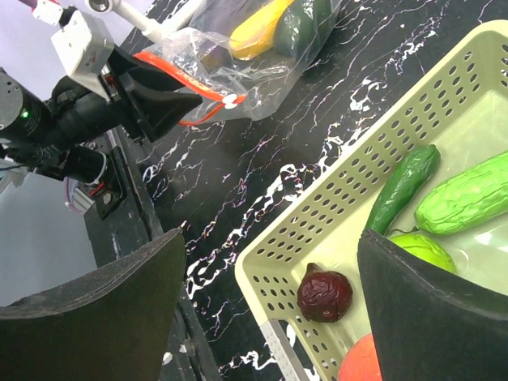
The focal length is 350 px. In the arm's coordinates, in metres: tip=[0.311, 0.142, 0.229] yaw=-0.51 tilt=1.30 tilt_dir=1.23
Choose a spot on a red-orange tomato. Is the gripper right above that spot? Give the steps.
Red-orange tomato: pixel (359, 354)
Spot straight below the gripper: (397, 283)
Gap right in the picture: about -0.022 m
Gap up in the picture: about -0.056 m
Picture right, in the arm's axes = (cos(yaw), sin(yaw)) = (cos(-0.51), sin(-0.51)) = (0.873, -0.488)
Picture up, in the arm's axes = (-sin(yaw), cos(yaw)) = (0.488, 0.873)
Move = gap right * picture right + gap up * picture up = -0.022 * (0.873, -0.488) + (-0.056) * (0.488, 0.873) = (-0.047, -0.038) m
Target = tip + move = (0.311, 0.142) + (-0.047, -0.038) = (0.264, 0.104) m
Length of the move = sqrt((-0.047)^2 + (-0.038)^2) = 0.060 m
Lined up (within 0.02 m)? 0.060 >= 0.02, so no
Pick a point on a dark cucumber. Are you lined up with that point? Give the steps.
Dark cucumber: pixel (419, 165)
Spot straight below the gripper: (397, 283)
Gap right in the picture: about 0.039 m
Gap up in the picture: about 0.095 m
Picture right, in the arm's axes = (cos(yaw), sin(yaw)) = (cos(-0.51), sin(-0.51)) = (0.873, -0.488)
Picture up, in the arm's axes = (-sin(yaw), cos(yaw)) = (0.488, 0.873)
Move = gap right * picture right + gap up * picture up = 0.039 * (0.873, -0.488) + 0.095 * (0.488, 0.873) = (0.080, 0.064) m
Target = tip + move = (0.311, 0.142) + (0.080, 0.064) = (0.391, 0.206) m
Length of the move = sqrt(0.080^2 + 0.064^2) = 0.102 m
Lined up (within 0.02 m)? 0.102 >= 0.02, so no
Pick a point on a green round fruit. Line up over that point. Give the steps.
Green round fruit: pixel (416, 243)
Spot straight below the gripper: (397, 283)
Gap right in the picture: about 0.031 m
Gap up in the picture: about 0.023 m
Picture right, in the arm's axes = (cos(yaw), sin(yaw)) = (cos(-0.51), sin(-0.51)) = (0.873, -0.488)
Picture up, in the arm's axes = (-sin(yaw), cos(yaw)) = (0.488, 0.873)
Move = gap right * picture right + gap up * picture up = 0.031 * (0.873, -0.488) + 0.023 * (0.488, 0.873) = (0.038, 0.005) m
Target = tip + move = (0.311, 0.142) + (0.038, 0.005) = (0.349, 0.147) m
Length of the move = sqrt(0.038^2 + 0.005^2) = 0.038 m
Lined up before moving (within 0.02 m)? 0.038 >= 0.02, so no
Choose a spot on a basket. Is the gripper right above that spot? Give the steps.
Basket: pixel (488, 103)
Spot straight below the gripper: (397, 283)
Gap right in the picture: about 0.104 m
Gap up in the picture: about 0.151 m
Picture right, in the arm's axes = (cos(yaw), sin(yaw)) = (cos(-0.51), sin(-0.51)) = (0.873, -0.488)
Picture up, in the arm's axes = (-sin(yaw), cos(yaw)) = (0.488, 0.873)
Move = gap right * picture right + gap up * picture up = 0.104 * (0.873, -0.488) + 0.151 * (0.488, 0.873) = (0.164, 0.081) m
Target = tip + move = (0.311, 0.142) + (0.164, 0.081) = (0.475, 0.223) m
Length of the move = sqrt(0.164^2 + 0.081^2) = 0.183 m
Lined up (within 0.02 m)? 0.183 >= 0.02, so no
